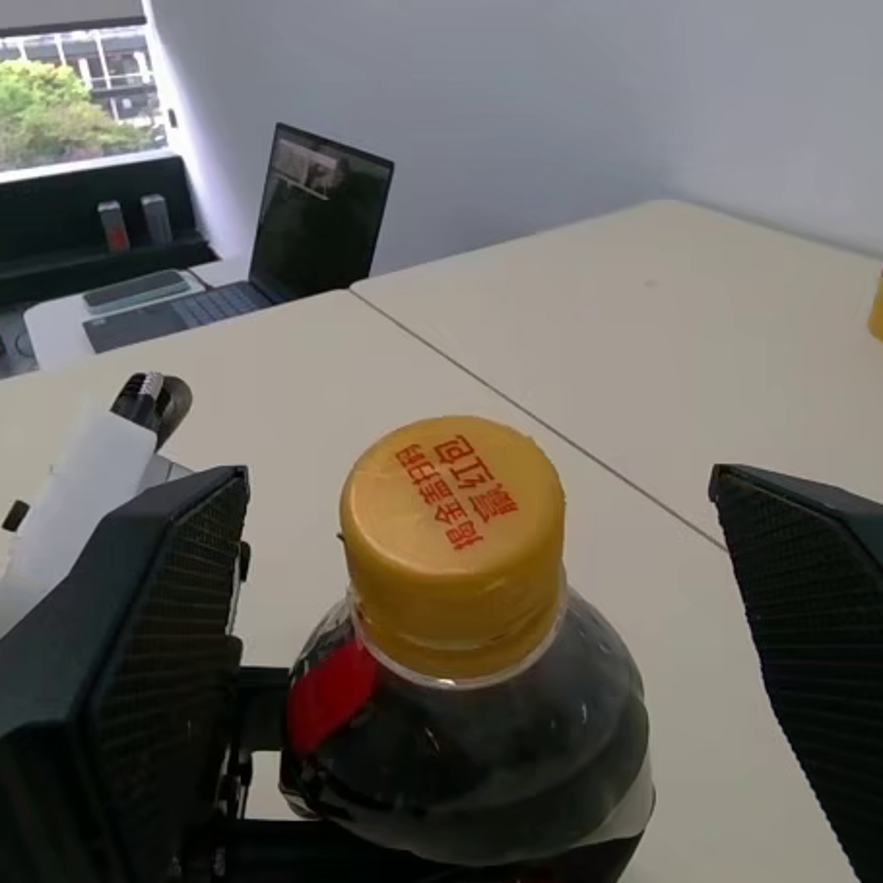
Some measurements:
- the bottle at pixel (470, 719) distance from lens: 10.2 cm
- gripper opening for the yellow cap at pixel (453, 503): 2.5 cm
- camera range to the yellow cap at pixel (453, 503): 9.0 cm
